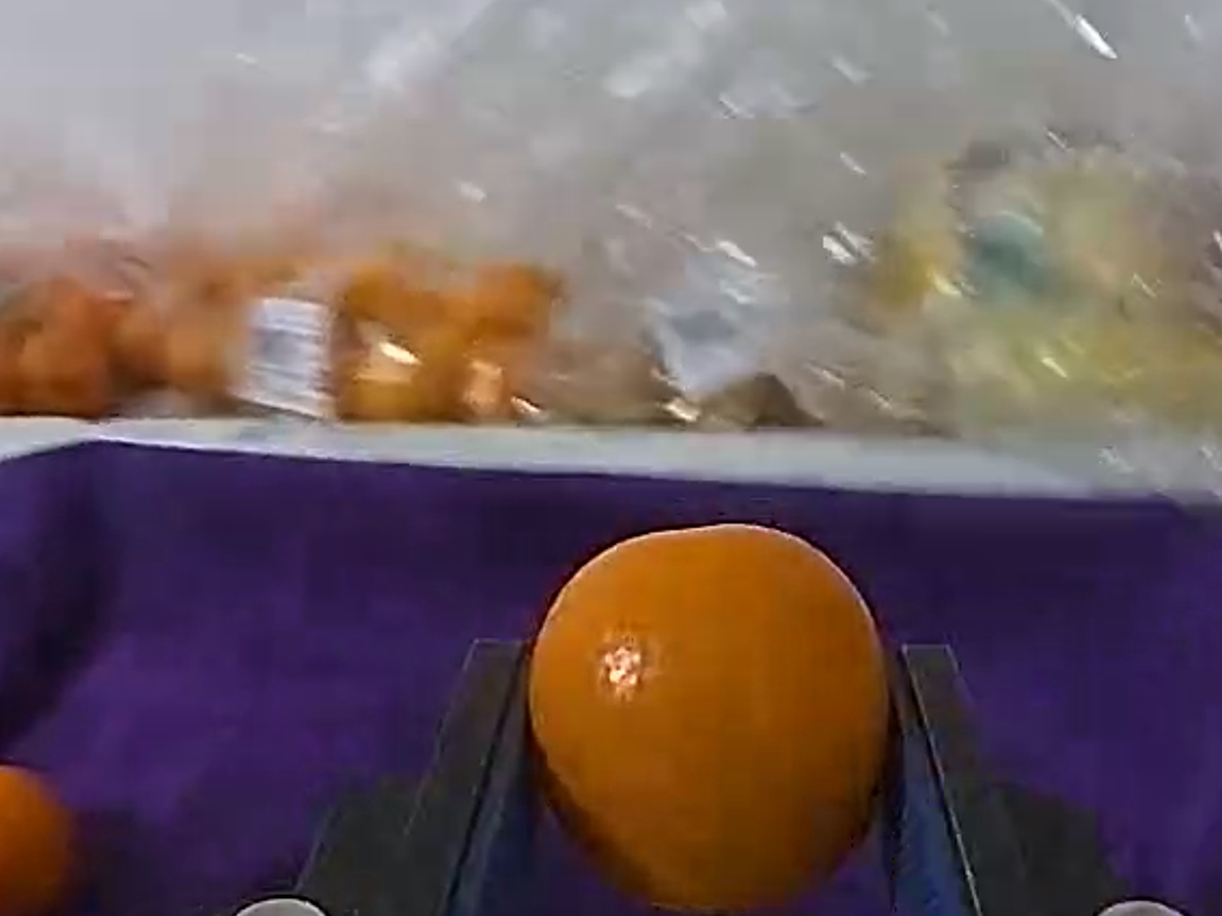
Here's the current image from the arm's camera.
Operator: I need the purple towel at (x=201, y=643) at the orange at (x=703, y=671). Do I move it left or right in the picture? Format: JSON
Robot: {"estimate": "right"}
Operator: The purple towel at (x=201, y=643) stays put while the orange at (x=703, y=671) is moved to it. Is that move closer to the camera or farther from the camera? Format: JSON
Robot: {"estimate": "farther"}
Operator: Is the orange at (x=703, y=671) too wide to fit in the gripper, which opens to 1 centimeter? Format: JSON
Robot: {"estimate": true}
